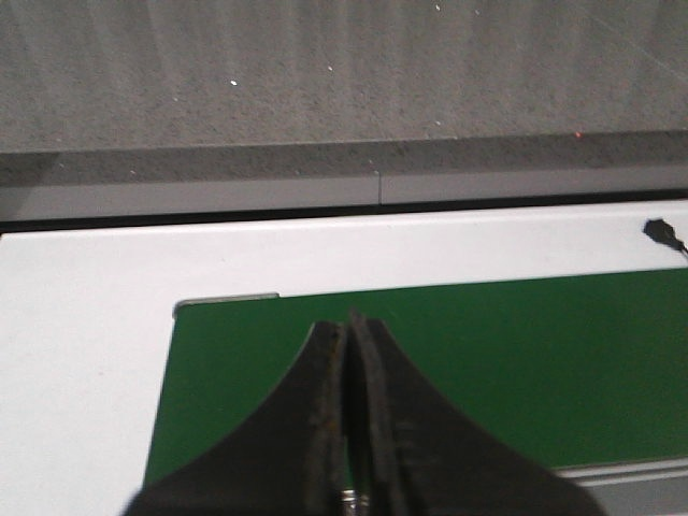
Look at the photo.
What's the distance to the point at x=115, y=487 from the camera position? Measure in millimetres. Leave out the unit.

360

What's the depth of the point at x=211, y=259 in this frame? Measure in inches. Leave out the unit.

21

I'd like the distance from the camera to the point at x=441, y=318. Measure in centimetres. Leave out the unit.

38

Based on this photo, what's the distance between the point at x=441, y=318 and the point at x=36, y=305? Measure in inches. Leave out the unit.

15

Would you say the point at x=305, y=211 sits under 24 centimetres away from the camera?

No

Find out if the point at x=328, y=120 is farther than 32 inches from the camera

No

